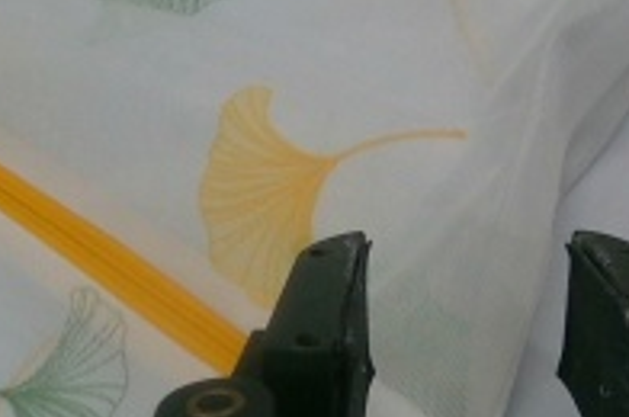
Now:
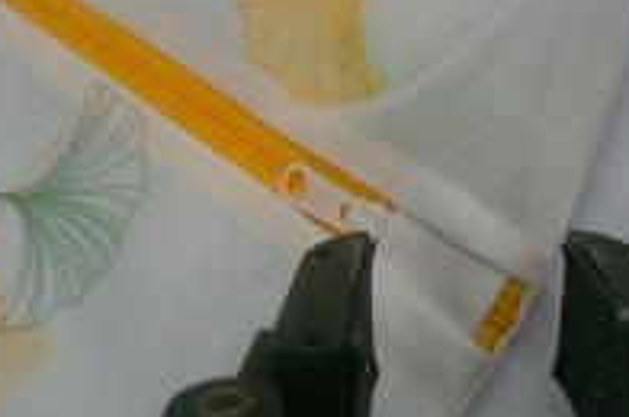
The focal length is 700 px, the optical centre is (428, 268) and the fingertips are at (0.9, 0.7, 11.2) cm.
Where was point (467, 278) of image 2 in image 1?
out of view
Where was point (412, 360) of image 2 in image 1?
out of view
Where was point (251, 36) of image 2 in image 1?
[217, 249]
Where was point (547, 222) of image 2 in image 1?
out of view
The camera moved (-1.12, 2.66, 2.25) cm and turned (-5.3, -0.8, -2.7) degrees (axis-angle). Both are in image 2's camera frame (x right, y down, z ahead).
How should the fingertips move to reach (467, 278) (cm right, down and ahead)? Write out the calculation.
Same point in image 1: out of view, so can't triangulate
Depth ≈ 10.9 cm
Right of the camera = (x - centre x) · depth / focal length = (467 - 428) · 10.9 / 700 = 0.6 cm
Down from the camera = (y - centre y) · depth / focal length = (278 - 268) · 10.9 / 700 = 0.2 cm
Offset = (right, down, depth) - fingertips = (0.6, 0.2, 10.9) - (0.9, 0.7, 11.2) = (-0.3, -0.5, -0.3) cm
If I closed now, would that point be between the fingertips? yes
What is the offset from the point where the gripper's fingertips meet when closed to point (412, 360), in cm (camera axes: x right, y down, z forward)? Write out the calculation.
Same point in image 1: out of view, so can't triangulate
Depth ≈ 10.7 cm
Right of the camera = (x - centre x) · depth / focal length = (412 - 428) · 10.7 / 700 = -0.2 cm
Down from the camera = (y - centre y) · depth / focal length = (360 - 268) · 10.7 / 700 = 1.4 cm
Offset = (right, down, depth) - fingertips = (-0.2, 1.4, 10.7) - (0.9, 0.7, 11.2) = (-1.1, 0.7, -0.5) cm
If I closed now, would that point be between the fingertips? yes
